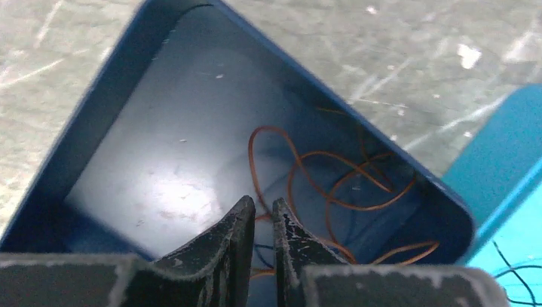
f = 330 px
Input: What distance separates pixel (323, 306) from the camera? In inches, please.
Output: Maybe 1.2 inches.
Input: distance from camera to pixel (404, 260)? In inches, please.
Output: Looks like 7.5 inches.
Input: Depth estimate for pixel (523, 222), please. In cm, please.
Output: Pixel (523, 222) sits about 21.2 centimeters away.
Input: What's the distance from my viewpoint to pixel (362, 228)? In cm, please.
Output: The camera is 21.3 centimeters from pixel (362, 228).
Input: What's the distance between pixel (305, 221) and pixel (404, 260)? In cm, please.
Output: Estimated: 6.4 centimeters.
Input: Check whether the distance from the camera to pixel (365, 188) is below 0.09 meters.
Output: no
